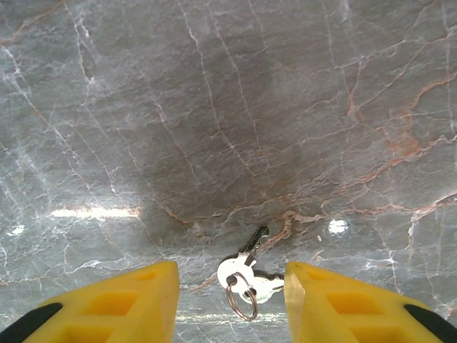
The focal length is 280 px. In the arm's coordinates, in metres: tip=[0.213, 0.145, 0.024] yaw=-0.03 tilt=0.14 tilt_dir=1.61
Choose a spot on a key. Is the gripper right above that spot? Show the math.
Key: pixel (245, 256)
Going straight down, the gripper lands at: (232, 251)
Error right in the picture: about 0.004 m
Error up in the picture: about -0.002 m
Picture right, in the arm's axes = (cos(yaw), sin(yaw)) = (cos(-0.03), sin(-0.03)) = (1.000, -0.030)
Picture up, in the arm's axes = (-sin(yaw), cos(yaw)) = (0.030, 1.000)
Move = error right * picture right + error up * picture up = 0.004 * (1.000, -0.030) + (-0.002) * (0.030, 1.000) = (0.004, -0.002) m
Goal = tip + move = (0.213, 0.145) + (0.004, -0.002) = (0.217, 0.143) m
Length of the move = sqrt(0.004^2 + (-0.002)^2) = 0.004 m
Lined up (within 0.02 m)? 0.004 < 0.02, so yes
